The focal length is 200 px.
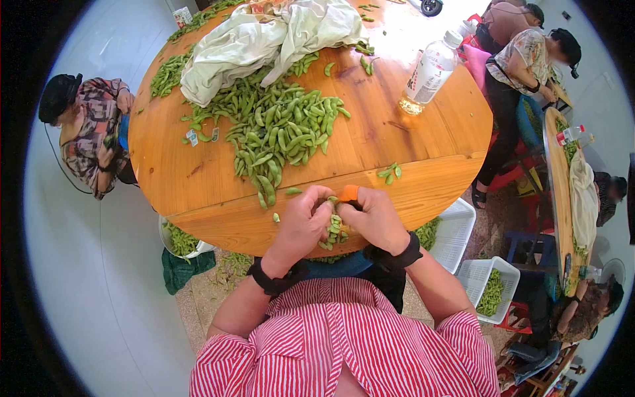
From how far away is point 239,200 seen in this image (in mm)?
361

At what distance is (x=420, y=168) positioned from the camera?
389 mm

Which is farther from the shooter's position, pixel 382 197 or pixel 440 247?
pixel 440 247

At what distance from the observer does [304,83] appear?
412mm

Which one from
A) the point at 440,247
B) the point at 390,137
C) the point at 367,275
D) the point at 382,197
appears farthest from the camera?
the point at 440,247

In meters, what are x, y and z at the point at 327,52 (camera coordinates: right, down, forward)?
(-0.016, -0.384, 0.436)

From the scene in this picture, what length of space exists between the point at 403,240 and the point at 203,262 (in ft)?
3.853

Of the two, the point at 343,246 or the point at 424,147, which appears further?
the point at 424,147

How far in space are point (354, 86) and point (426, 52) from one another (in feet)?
0.630

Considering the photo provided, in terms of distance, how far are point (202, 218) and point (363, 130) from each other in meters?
0.375

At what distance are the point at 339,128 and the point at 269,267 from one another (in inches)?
11.40

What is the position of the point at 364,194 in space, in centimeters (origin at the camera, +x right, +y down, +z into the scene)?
(4.5, -0.7, 29.0)

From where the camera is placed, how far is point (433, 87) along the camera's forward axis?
0.301 m

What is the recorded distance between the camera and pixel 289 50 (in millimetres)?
320

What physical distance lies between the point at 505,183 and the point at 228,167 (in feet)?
5.587

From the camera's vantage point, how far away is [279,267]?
259 mm

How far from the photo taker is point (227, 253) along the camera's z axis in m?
1.065

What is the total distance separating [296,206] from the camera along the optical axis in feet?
0.902

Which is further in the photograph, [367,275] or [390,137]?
[367,275]

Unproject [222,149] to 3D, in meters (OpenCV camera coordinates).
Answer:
(-0.235, -0.105, 0.376)

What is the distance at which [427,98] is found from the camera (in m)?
0.338

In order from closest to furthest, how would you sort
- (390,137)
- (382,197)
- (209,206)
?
(382,197), (209,206), (390,137)

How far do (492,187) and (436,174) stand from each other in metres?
1.228
